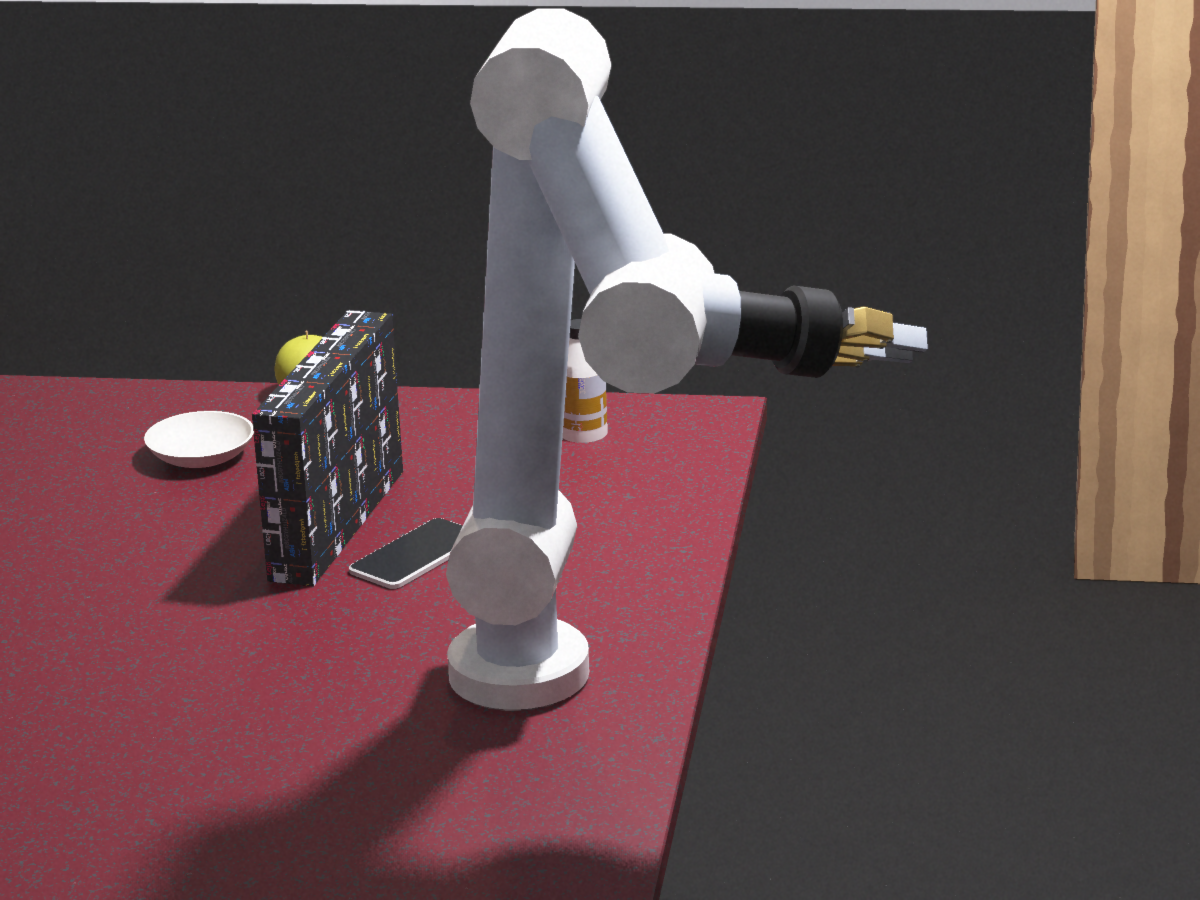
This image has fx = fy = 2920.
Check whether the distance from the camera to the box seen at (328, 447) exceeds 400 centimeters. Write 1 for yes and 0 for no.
0
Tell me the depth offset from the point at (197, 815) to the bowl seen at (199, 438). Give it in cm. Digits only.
73
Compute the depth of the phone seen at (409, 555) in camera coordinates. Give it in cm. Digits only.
312
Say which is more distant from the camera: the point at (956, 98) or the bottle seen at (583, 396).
point at (956, 98)
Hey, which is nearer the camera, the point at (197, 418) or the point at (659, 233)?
point at (659, 233)
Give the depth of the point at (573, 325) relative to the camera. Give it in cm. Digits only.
335
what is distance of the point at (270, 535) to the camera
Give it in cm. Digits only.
307
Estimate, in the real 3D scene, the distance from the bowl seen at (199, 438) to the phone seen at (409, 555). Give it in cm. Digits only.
42
